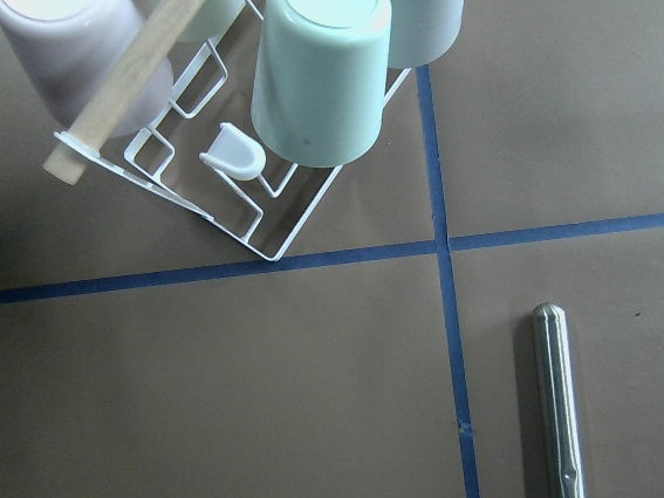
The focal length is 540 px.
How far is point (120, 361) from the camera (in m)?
0.390
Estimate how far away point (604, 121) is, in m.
0.399
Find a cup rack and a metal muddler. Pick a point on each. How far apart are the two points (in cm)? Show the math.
Cup rack: at (261, 212), depth ≈ 38.0 cm
Metal muddler: at (550, 325), depth ≈ 37.8 cm
Gap across the image ≈ 21.6 cm
Depth gap = 38.0 − 37.8 = 0.2 cm
Total distance = √(gap across the image² + depth gap²) = √(21.6² + 0.2²) = 21.6 cm
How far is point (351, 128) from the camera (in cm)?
28.3
